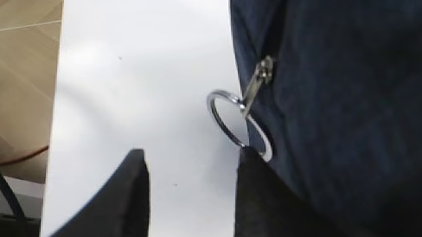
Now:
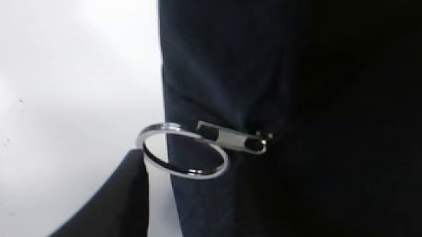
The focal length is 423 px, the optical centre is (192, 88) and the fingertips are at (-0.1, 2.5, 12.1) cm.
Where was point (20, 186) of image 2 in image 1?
[134, 125]
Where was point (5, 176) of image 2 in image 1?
[121, 119]
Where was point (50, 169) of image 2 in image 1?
[156, 108]
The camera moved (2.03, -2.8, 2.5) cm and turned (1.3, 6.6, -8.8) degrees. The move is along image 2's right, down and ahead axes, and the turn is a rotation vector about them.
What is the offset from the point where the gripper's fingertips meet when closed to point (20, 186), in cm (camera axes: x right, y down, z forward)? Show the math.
In image 1: (134, 125)
Lens distortion: small
Without the rotation = (134, 125) rotated by (-1.3, -6.6, 8.8) degrees = (77, 122)
Disparity in y = 122 − 186 = -64 px
Pixels from centre = 122 − 88 = 34 px
Depth = (focal length × move down − pixels from centre × move ahead) ÷ disparity = (423 × (-2.8) − 34 × 2.5) ÷ (-64) = (-1184.4 − 85) ÷ (-64) = -1269.4 ÷ (-64) = 19.8 cm
Right of the camera = (x − centre x) × depth ÷ focal length = (20 − 192) × 19.8 ÷ 423 = -8.1 cm
Down from the camera = (y − centre y) × depth ÷ focal length = (186 − 88) × 19.8 ÷ 423 = 4.6 cm
Offset = (right, down, depth) − fingertips = (-8.1, 4.6, 19.8) − (-0.1, 2.5, 12.1) = (-8.0, 2.1, 7.7) cm
Between the fingers? no
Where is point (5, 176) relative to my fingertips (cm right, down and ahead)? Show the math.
In image 1: (121, 119)
Lens distortion: small
Without the rotation = (121, 119) rotated by (-1.3, -6.6, 8.8) degrees = (65, 114)
Disparity in y = 114 − 176 = -62 px
Pixels from centre = 114 − 88 = 26 px
Depth = (focal length × move down − pixels from centre × move ahead) ÷ disparity = (423 × (-2.8) − 26 × 2.5) ÷ (-62) = (-1184.4 − 65) ÷ (-62) = -1249.4 ÷ (-62) = 20.2 cm
Right of the camera = (x − centre x) × depth ÷ focal length = (5 − 192) × 20.2 ÷ 423 = -8.9 cm
Down from the camera = (y − centre y) × depth ÷ focal length = (176 − 88) × 20.2 ÷ 423 = 4.2 cm
Offset = (right, down, depth) − fingertips = (-8.9, 4.2, 20.2) − (-0.1, 2.5, 12.1) = (-8.8, 1.7, 8.1) cm
Between the fingers? no
